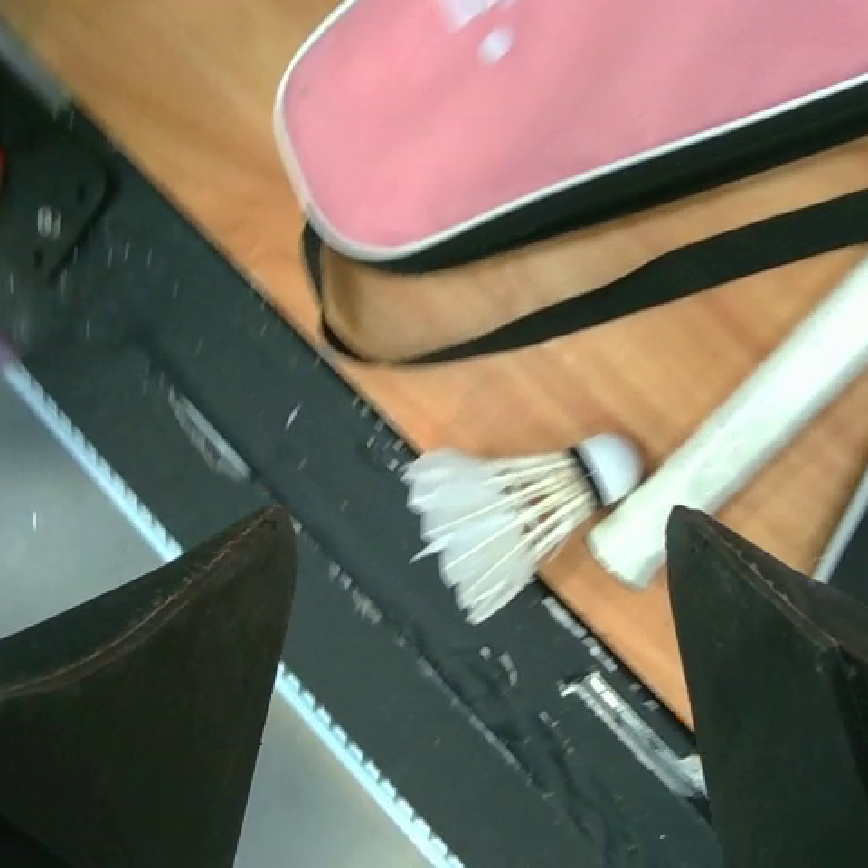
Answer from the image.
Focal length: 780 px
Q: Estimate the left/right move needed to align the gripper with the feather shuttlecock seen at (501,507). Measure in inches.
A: Right: 0.5 inches.
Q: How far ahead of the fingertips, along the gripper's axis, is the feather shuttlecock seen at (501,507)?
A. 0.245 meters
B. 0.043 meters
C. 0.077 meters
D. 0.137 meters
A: C.
